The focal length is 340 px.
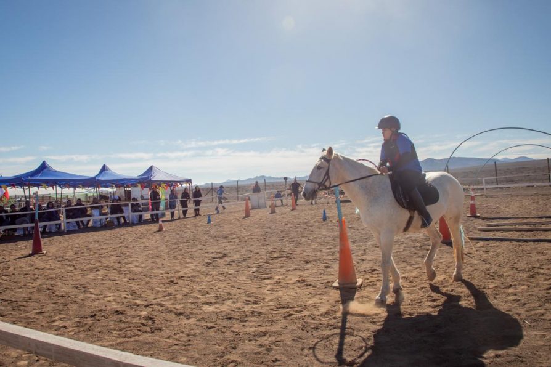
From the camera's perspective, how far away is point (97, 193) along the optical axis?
2633 cm

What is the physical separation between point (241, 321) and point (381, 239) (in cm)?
243

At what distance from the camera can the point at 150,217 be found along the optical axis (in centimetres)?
2450

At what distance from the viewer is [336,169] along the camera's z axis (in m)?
5.61

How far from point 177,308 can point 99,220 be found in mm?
18299

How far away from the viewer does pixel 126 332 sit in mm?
4289

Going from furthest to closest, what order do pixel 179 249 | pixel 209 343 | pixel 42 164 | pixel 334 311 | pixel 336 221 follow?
1. pixel 42 164
2. pixel 336 221
3. pixel 179 249
4. pixel 334 311
5. pixel 209 343

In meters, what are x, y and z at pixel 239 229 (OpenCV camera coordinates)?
(-1.60, 2.04, 14.95)

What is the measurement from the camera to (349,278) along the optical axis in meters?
5.92

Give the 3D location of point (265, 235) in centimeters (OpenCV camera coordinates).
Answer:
(-38, 194, 1255)

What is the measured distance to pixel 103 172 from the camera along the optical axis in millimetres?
22938

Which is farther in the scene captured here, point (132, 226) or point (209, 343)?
point (132, 226)

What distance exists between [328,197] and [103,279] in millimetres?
24043

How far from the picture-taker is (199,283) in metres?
6.66

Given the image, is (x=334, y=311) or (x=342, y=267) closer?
(x=334, y=311)

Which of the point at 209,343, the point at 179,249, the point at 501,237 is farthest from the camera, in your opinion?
the point at 179,249

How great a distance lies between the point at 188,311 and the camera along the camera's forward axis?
16.6 ft

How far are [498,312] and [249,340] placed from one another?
3.16 meters

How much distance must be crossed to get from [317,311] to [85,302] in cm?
385

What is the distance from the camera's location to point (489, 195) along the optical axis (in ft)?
83.0

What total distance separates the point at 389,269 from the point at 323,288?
54.4 inches

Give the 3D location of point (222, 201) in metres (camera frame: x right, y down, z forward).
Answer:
(-4.47, 1.47, 28.19)

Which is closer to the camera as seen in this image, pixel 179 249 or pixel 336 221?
pixel 179 249
